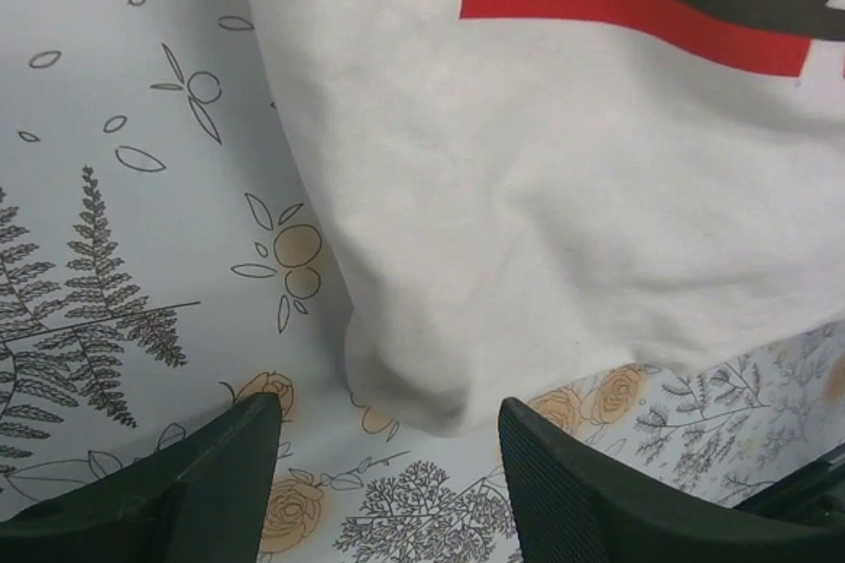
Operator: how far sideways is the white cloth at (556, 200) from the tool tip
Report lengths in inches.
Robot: right by 1.8 in
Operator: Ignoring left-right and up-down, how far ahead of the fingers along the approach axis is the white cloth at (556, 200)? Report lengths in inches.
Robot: 1.7 in
